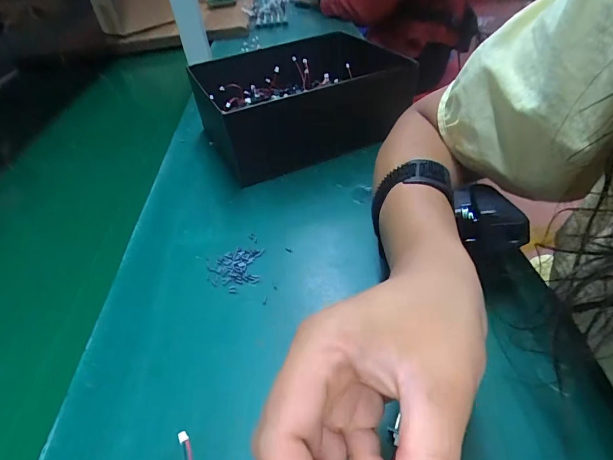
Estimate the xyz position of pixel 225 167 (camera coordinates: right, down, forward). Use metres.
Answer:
(-0.099, -0.076, 0.450)

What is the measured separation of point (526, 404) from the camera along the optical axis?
21.3cm

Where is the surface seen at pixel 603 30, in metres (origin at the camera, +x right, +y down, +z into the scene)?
(0.154, -0.103, 0.193)

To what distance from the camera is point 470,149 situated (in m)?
0.271

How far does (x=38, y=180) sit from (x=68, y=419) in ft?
3.429

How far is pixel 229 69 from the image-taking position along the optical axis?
508 millimetres

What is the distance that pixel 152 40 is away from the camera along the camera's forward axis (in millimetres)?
941

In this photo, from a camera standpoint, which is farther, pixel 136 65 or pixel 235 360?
pixel 136 65

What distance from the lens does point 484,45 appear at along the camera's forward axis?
0.257 m

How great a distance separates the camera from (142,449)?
22.0 centimetres

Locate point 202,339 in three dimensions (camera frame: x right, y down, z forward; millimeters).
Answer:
(-78, 82, 276)

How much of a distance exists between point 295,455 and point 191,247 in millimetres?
267

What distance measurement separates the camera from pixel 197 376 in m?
0.255

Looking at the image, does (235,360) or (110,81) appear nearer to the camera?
(235,360)

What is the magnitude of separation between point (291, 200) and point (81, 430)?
0.254 m

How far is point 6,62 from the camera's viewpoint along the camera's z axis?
0.896 metres

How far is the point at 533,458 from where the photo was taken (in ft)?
0.649

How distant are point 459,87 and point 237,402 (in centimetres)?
26.7

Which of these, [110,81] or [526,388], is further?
[110,81]

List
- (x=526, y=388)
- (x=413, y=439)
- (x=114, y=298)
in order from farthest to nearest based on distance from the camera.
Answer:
(x=114, y=298) > (x=526, y=388) > (x=413, y=439)

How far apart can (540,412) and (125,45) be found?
1.173 m

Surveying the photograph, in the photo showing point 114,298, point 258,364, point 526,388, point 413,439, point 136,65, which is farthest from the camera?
point 136,65

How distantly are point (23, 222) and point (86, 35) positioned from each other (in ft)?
1.758
